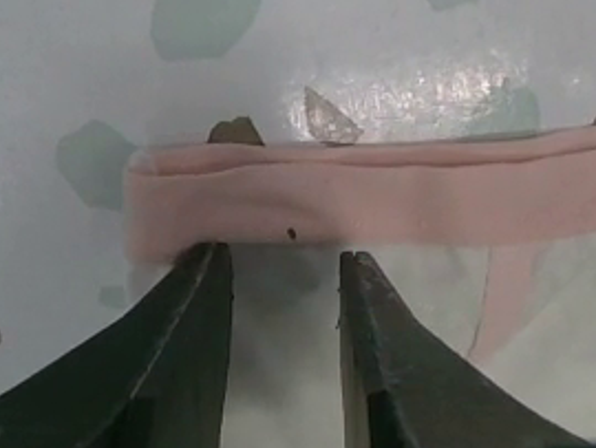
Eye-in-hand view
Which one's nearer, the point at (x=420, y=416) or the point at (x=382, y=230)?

The point at (x=420, y=416).

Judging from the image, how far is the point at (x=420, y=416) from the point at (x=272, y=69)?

~3.1 in.

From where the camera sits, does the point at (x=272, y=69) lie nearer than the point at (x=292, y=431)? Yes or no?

Yes.

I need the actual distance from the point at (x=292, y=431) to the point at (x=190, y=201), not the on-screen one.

~2.1 in.

